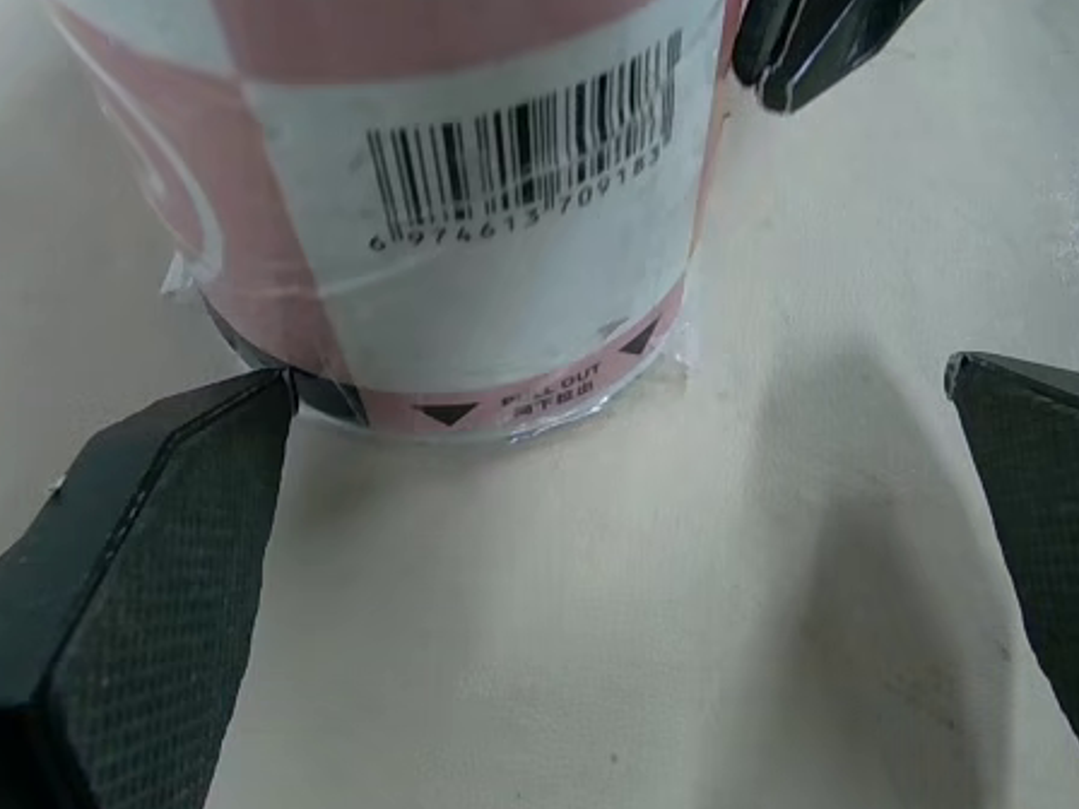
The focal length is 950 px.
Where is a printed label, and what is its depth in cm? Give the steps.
Position in the image: (497, 213)
Edge pixels: (307, 253), (703, 142)
Apparent size = √((703 - 307)² + (253 - 142)²) = 411 px
Physical size ≈ 3.5 cm
Depth = focal length · physical size / apparent size = 950 · 3.5 / 411 = 8.1 cm
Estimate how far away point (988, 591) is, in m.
0.10
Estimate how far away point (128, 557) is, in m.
0.06
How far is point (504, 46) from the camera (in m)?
0.06
